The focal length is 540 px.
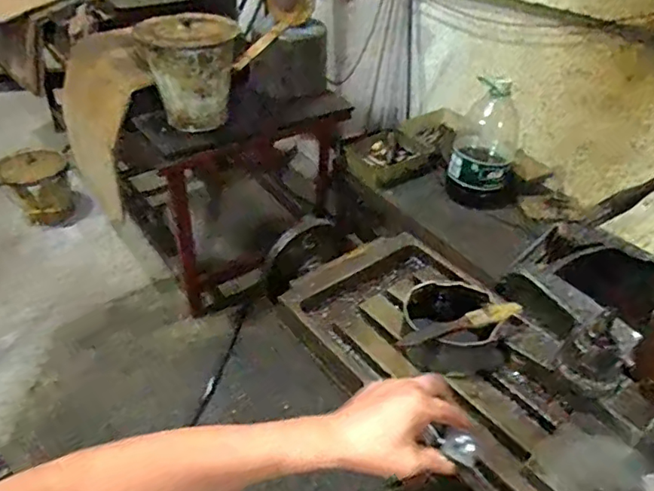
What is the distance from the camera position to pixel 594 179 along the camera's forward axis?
1.72 m

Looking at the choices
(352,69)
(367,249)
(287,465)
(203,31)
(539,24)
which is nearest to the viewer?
(287,465)

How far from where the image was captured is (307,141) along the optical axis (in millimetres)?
2551

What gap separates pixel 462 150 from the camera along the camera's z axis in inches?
64.36

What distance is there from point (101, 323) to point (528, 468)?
1582 mm

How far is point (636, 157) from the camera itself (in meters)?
1.60

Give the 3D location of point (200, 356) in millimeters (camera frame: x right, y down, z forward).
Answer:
(-409, 360, 1751)

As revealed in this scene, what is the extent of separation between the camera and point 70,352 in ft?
5.68

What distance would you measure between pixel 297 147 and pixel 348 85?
39.8 cm

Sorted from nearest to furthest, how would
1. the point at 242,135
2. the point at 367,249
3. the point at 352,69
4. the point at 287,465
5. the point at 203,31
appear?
the point at 287,465, the point at 367,249, the point at 203,31, the point at 242,135, the point at 352,69

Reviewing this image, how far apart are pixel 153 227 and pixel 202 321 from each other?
61.2 centimetres

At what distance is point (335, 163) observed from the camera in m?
1.92

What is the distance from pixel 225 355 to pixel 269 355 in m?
0.15

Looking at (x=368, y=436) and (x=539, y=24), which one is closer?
(x=368, y=436)

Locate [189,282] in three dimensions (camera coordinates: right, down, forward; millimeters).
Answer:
(-480, 127, 1885)

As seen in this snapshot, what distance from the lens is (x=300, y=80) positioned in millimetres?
1664

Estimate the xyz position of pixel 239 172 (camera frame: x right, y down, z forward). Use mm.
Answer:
(-375, -317, 2329)

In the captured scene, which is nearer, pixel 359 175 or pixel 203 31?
pixel 203 31

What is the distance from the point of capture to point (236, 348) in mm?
1736

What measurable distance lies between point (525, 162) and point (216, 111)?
1.00 meters

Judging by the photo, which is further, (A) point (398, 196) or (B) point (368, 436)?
(A) point (398, 196)

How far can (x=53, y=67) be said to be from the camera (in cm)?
220.5

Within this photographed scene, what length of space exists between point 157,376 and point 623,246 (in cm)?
139.4
